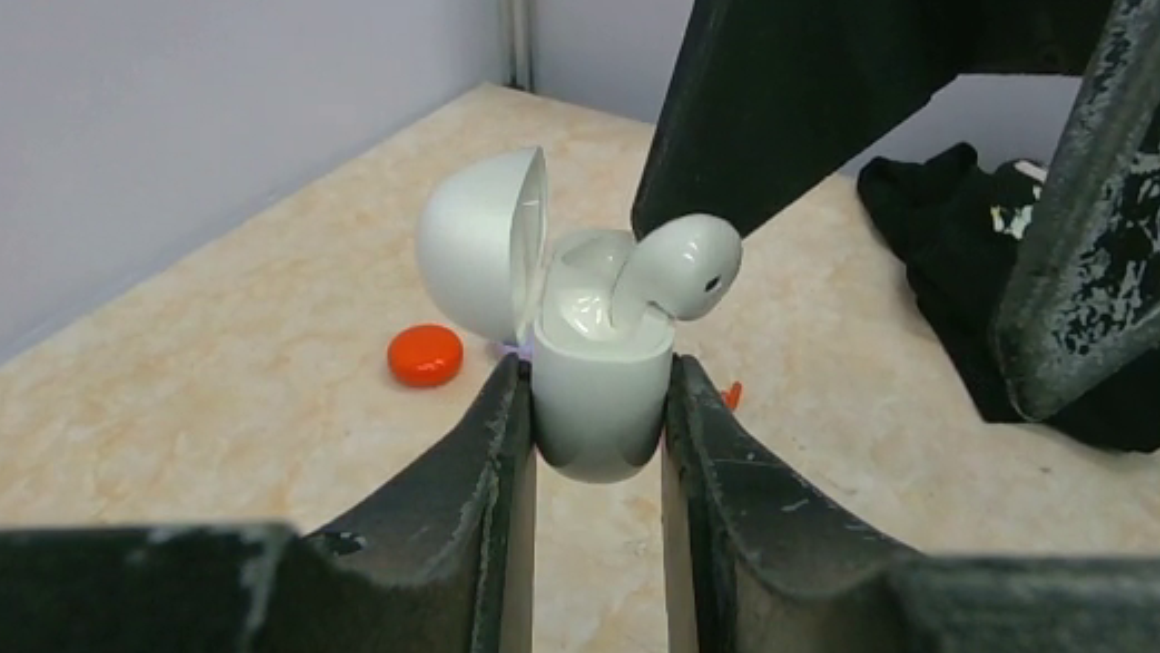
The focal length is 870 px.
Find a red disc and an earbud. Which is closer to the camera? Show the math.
Red disc: at (426, 353), depth ≈ 55.8 cm
Earbud: at (684, 266), depth ≈ 12.4 cm
Comparison: 12.4 < 55.8
Closer to the camera: earbud
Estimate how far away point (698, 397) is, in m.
0.121
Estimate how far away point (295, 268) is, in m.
0.669
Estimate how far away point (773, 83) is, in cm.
13.7
